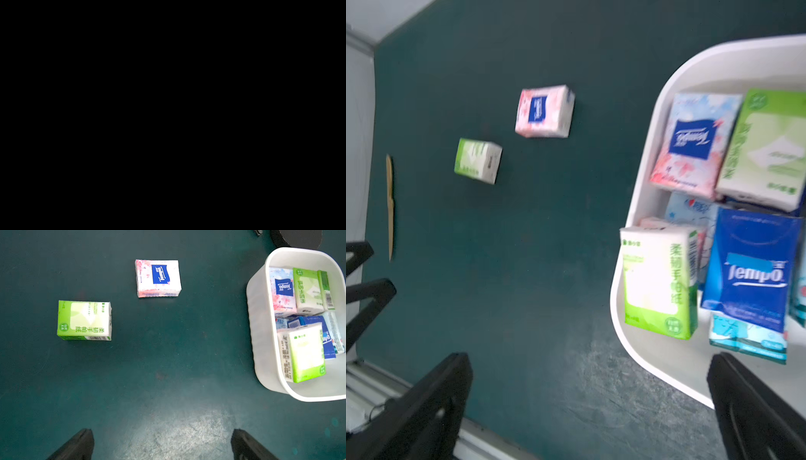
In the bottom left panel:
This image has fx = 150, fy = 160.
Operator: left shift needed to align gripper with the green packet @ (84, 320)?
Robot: yes
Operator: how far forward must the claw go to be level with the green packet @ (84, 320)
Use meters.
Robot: The green packet @ (84, 320): 0.153 m.
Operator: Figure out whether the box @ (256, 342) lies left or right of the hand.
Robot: The answer is right.
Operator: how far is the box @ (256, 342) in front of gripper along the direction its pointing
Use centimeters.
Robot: I'd say 18.8 cm.
